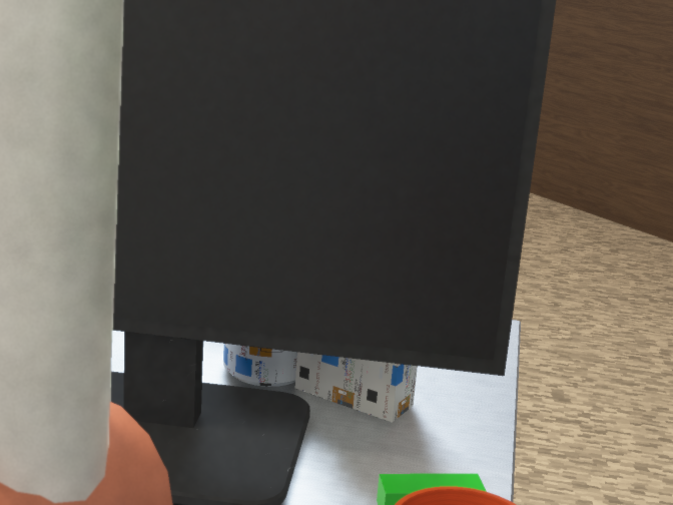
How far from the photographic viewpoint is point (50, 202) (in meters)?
0.386

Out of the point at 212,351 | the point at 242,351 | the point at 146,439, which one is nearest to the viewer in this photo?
the point at 146,439

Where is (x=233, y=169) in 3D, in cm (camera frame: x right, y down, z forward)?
(-7.1, -5.7, 74.5)

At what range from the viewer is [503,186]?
72.7cm

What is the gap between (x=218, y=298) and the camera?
0.777m

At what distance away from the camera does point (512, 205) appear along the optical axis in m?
0.731

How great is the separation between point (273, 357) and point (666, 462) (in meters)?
2.007

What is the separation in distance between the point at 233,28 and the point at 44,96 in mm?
355

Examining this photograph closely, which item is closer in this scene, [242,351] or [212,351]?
[242,351]

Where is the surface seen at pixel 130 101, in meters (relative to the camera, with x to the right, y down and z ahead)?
(-0.140, -0.103, 0.738)

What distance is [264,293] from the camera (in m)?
0.772

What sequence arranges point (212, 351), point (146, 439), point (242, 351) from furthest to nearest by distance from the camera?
point (212, 351) → point (242, 351) → point (146, 439)

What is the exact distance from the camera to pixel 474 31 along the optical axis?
2.285 feet

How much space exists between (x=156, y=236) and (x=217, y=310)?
6.8cm

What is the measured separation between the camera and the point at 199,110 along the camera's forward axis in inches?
28.90

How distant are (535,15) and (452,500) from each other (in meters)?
0.305

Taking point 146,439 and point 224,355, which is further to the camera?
point 224,355

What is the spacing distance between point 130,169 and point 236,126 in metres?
0.083

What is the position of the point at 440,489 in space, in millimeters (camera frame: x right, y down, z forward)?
(60, 138, 633)

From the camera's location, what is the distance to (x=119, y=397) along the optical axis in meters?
0.864

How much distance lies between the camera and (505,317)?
2.486ft

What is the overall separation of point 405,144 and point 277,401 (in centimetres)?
26.2
